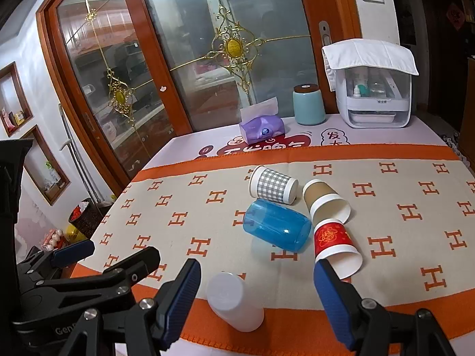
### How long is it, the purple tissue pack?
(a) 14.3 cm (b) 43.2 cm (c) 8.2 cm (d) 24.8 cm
a

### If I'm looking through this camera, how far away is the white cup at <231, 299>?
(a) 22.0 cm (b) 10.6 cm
a

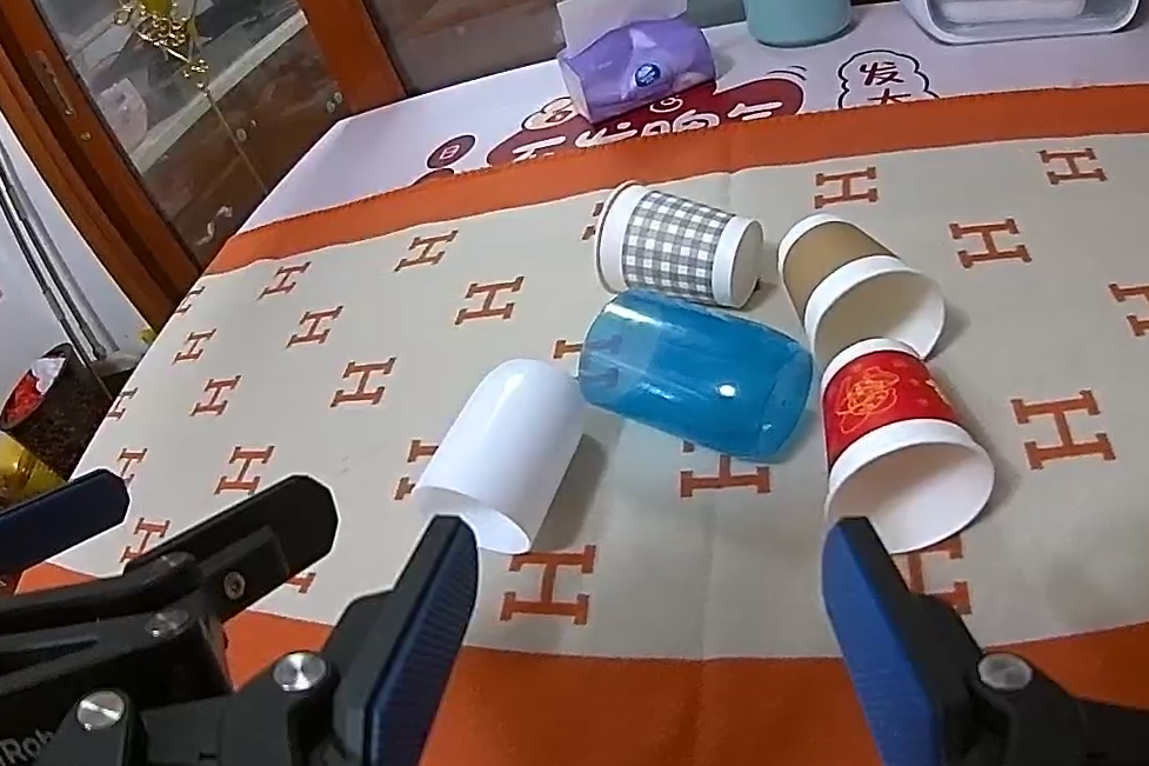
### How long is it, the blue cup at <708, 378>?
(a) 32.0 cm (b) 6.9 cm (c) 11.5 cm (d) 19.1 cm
c

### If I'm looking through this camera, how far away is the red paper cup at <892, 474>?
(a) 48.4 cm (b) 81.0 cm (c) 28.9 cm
c

